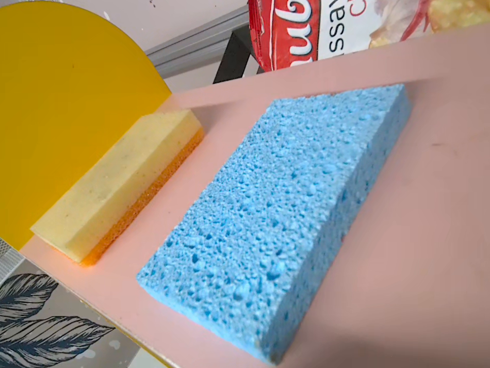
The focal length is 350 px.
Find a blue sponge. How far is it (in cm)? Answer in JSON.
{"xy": [272, 221], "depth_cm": 13.2}
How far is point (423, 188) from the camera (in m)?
0.125
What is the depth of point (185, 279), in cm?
13.5
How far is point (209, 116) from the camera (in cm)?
27.4
